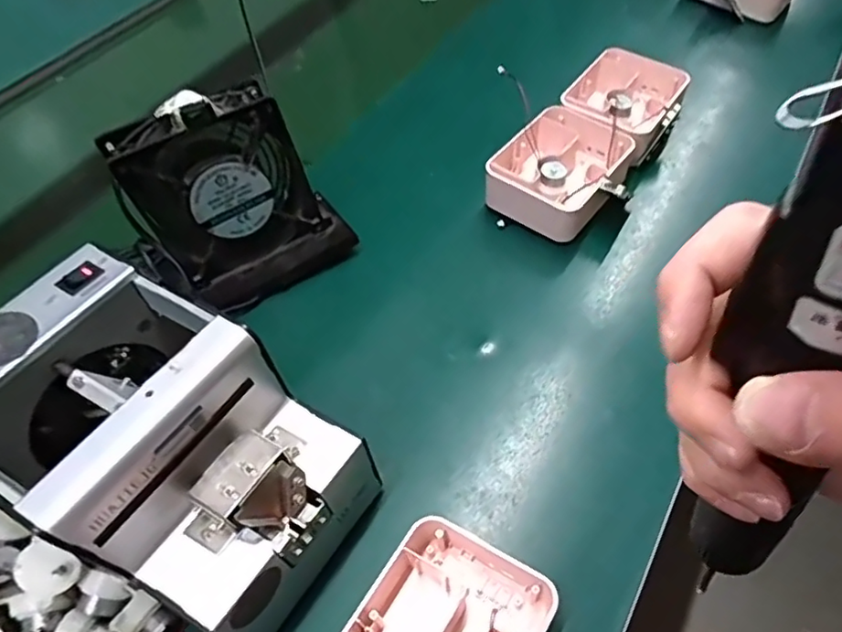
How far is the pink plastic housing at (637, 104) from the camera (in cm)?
60.1
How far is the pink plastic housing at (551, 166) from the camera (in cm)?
54.8
